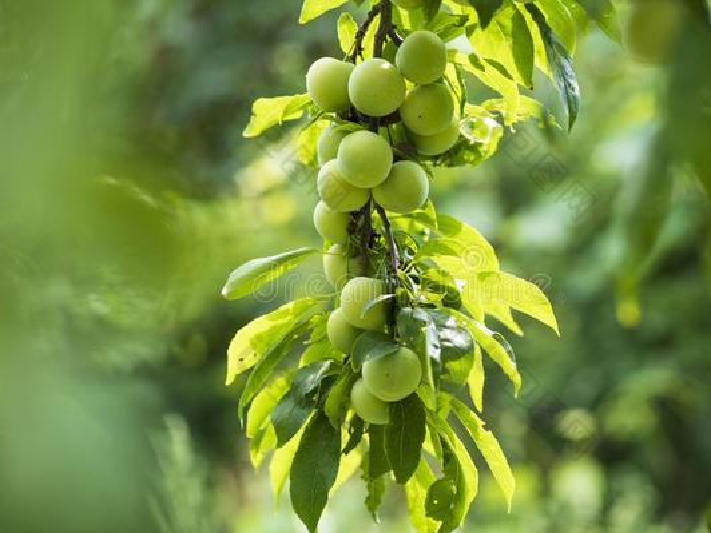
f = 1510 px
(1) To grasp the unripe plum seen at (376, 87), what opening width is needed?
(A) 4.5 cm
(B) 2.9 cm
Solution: B
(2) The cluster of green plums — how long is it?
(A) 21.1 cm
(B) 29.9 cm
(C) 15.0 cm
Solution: A
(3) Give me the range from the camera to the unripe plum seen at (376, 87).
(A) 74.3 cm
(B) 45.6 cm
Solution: A
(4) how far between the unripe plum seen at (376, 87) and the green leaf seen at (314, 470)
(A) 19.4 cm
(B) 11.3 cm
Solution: A
